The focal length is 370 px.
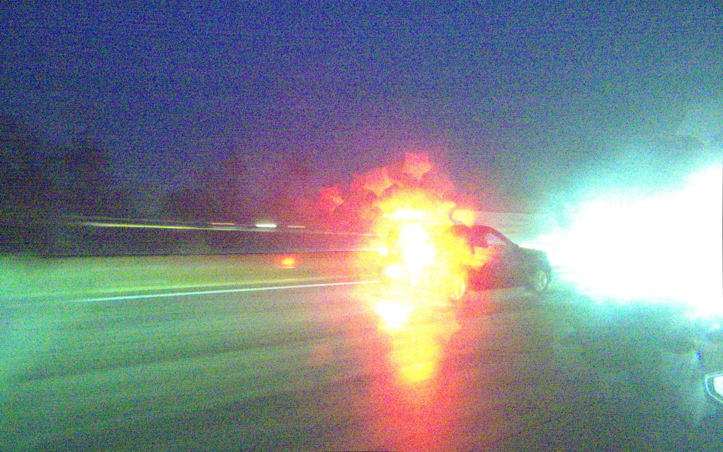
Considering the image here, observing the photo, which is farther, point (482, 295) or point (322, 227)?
point (482, 295)

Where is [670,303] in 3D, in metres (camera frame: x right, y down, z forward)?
(6.31, 1.49, 7.65)

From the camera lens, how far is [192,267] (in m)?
9.82

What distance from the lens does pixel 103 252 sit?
8988 mm

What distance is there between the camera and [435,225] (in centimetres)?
2968

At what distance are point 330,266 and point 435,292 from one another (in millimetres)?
2904

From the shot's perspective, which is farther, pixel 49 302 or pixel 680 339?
pixel 49 302

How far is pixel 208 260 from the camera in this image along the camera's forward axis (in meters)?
10.1

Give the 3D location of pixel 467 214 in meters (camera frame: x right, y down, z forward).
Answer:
(8.76, -1.18, 31.60)

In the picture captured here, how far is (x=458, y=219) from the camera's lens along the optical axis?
1224 inches

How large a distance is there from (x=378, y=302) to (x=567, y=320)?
318 cm

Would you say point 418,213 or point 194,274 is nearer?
point 194,274

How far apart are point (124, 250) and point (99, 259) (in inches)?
21.0

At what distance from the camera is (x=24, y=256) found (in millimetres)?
8174

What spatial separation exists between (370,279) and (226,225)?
44.8 metres

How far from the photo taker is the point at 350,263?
6543 mm

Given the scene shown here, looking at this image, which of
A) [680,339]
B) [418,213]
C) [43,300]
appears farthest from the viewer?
[418,213]

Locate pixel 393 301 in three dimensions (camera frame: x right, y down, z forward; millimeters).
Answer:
(576, 1381, 7286)

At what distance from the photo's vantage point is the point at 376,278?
273 inches

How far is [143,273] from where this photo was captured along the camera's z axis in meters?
9.28

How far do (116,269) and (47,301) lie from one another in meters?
1.46

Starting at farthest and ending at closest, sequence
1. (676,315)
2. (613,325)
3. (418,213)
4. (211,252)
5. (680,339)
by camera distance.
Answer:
(418,213)
(211,252)
(676,315)
(613,325)
(680,339)

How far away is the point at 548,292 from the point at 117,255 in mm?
10465
